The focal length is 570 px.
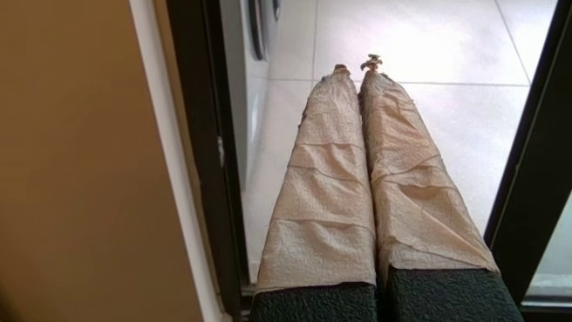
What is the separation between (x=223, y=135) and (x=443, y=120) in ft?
2.82

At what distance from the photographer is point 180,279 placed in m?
0.67

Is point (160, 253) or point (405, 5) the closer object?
point (160, 253)

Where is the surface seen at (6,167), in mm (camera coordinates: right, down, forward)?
(-257, 6, 537)

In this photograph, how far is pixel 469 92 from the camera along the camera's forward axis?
4.724 ft

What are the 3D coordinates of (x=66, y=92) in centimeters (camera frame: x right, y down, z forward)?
(-18.1, -5.7, 47.6)

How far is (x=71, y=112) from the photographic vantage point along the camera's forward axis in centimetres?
49.1

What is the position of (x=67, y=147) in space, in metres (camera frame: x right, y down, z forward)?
(-0.195, -0.012, 0.519)

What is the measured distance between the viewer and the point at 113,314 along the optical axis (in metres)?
0.72

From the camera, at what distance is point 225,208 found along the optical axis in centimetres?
70.2

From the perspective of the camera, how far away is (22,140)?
0.51 m

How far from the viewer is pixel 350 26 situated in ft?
5.44

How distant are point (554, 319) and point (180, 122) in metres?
0.74

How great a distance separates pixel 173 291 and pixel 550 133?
48.6 cm

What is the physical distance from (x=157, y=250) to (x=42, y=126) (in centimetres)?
19.2

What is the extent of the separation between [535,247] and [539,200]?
4.10 inches

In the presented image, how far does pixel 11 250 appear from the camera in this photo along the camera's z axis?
0.63 metres

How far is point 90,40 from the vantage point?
0.44 metres

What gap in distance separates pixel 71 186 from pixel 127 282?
0.17m

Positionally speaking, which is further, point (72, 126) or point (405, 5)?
point (405, 5)

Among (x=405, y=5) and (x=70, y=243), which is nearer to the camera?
(x=70, y=243)
